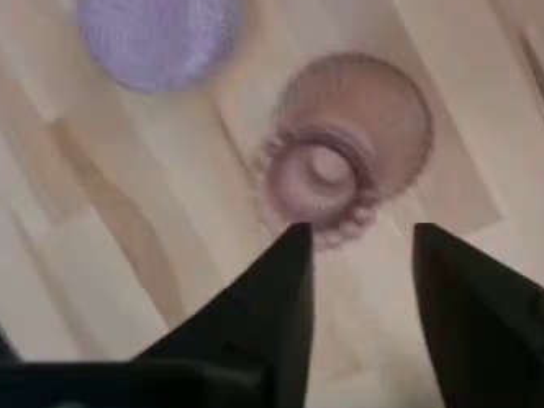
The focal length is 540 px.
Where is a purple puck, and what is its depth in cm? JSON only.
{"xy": [158, 9], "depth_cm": 20.0}
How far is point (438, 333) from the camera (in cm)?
9.0
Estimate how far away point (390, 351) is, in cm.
26.1
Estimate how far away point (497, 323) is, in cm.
6.8
